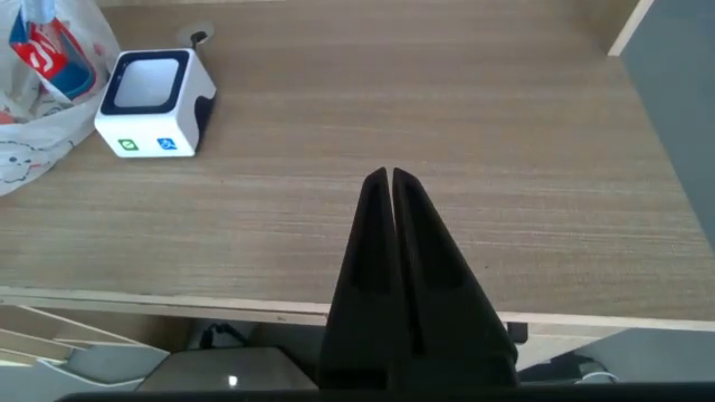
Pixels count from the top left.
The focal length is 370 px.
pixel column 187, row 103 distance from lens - 40.6 centimetres
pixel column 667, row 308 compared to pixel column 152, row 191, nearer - Pixel column 667, row 308
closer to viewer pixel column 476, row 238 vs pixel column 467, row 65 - Pixel column 476, row 238
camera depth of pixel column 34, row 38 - 37.5 centimetres
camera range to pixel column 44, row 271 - 36.2 centimetres
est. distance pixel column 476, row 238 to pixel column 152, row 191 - 35.1 centimetres
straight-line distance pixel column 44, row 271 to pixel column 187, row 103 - 22.3 centimetres
